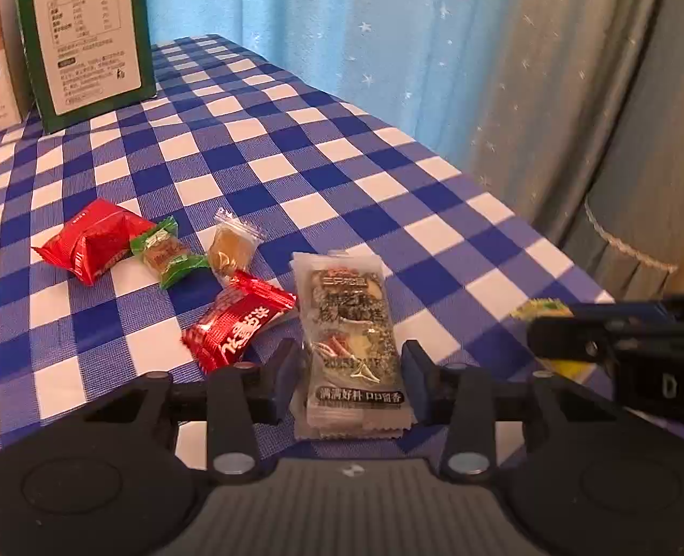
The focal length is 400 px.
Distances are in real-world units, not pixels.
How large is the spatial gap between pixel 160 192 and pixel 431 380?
0.744ft

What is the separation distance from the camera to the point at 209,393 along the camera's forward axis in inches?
3.30

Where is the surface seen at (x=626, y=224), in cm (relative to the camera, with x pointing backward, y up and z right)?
(-87.6, 13.3, 76.5)

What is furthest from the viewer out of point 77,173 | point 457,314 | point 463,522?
point 77,173

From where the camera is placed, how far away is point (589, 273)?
1.00 metres

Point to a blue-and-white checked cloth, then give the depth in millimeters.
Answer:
[309, 137], 310 millimeters

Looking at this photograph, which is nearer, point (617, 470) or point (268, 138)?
point (617, 470)

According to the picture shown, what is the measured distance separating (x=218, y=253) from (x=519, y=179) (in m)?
1.07

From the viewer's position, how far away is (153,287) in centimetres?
19.7

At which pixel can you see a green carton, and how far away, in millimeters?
(86,16), 252 millimeters

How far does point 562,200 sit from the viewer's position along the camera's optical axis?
106.2 cm

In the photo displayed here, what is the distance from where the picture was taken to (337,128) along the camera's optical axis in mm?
323

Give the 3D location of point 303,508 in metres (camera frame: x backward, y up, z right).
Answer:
(-0.053, -0.035, -0.006)

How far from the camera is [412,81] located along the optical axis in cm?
76.2

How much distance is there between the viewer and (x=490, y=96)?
3.014 ft

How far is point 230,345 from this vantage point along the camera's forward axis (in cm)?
16.0

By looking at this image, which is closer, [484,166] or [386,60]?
[386,60]

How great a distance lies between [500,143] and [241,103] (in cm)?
88.7

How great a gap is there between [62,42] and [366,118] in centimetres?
30.4
